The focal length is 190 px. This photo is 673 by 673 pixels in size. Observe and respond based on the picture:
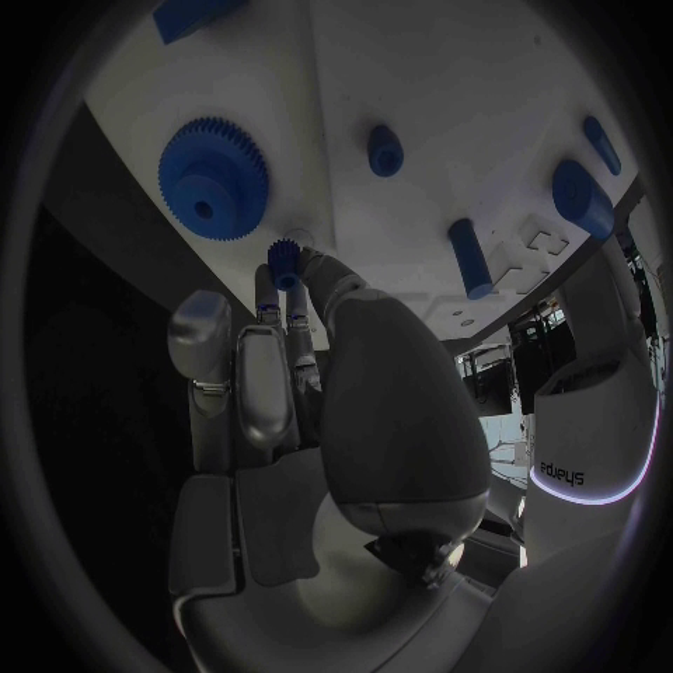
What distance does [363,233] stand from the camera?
0.351 ft

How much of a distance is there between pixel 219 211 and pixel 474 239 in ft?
0.46

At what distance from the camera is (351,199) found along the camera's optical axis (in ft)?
0.28

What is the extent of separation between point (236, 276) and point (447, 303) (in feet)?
0.75

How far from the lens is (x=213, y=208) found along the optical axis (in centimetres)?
7.2

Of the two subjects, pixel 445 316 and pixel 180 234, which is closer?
pixel 180 234

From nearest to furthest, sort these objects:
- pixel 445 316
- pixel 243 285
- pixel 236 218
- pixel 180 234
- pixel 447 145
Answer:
pixel 447 145
pixel 236 218
pixel 180 234
pixel 243 285
pixel 445 316

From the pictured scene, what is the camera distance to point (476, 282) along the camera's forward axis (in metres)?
0.08

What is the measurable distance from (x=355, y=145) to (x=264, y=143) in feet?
0.14

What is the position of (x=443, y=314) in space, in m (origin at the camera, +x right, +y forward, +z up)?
(0.147, 0.223, 0.022)

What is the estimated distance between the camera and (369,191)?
0.270ft

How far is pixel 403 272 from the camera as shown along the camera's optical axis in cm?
16.2

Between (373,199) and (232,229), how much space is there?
3.01 inches

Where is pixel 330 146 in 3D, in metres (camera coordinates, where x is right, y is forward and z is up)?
(-0.001, 0.063, 0.063)

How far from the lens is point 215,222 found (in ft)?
0.26

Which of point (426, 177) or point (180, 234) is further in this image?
point (180, 234)

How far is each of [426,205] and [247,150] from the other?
0.09m

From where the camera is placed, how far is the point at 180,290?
170 mm

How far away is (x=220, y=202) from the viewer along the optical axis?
0.07m

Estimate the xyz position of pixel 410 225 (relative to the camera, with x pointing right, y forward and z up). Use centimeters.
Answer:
(4.6, 9.9, 5.3)

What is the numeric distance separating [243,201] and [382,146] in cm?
6.9

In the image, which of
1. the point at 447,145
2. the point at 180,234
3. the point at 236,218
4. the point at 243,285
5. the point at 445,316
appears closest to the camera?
the point at 447,145

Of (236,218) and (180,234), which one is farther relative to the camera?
(180,234)
